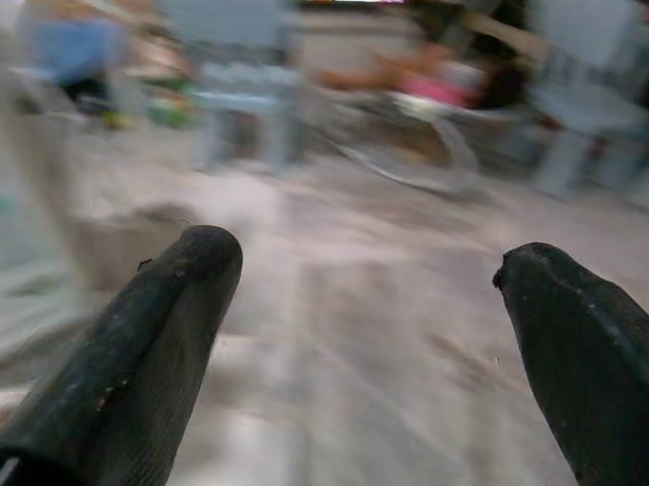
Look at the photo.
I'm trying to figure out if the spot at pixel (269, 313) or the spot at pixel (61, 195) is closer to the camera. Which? The spot at pixel (61, 195).
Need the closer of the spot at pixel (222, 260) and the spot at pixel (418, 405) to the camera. The spot at pixel (222, 260).
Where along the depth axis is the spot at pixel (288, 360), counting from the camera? 93.0 centimetres.
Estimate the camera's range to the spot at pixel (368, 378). 90.9 centimetres.
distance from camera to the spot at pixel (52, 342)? 93.4 centimetres.
